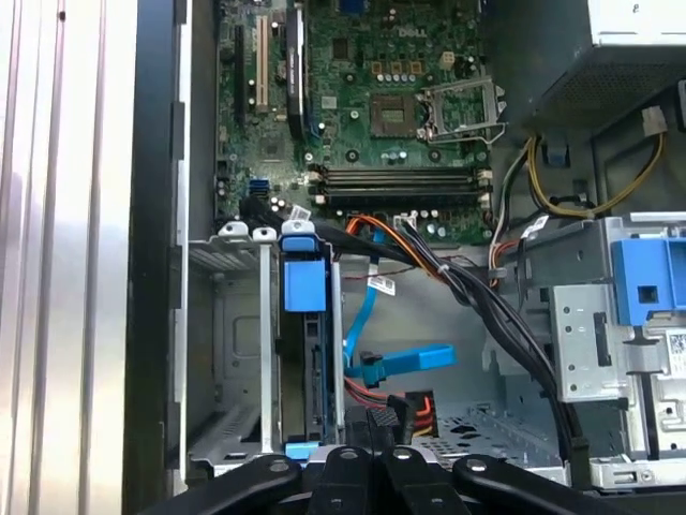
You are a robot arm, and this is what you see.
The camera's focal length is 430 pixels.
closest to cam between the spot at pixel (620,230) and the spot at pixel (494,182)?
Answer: The spot at pixel (620,230).
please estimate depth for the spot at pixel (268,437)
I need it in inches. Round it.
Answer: 9 inches.
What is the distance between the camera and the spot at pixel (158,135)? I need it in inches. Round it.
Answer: 8 inches.
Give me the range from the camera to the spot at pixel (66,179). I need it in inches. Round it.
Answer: 15 inches.
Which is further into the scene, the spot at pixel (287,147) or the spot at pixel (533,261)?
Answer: The spot at pixel (287,147).
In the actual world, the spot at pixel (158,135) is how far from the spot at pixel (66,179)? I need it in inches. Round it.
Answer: 9 inches.
